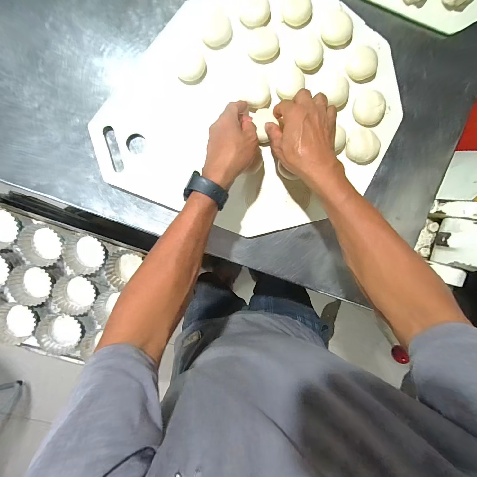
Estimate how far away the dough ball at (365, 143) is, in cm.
42.0
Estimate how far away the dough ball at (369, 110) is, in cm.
41.8
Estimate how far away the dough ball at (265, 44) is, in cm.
40.4
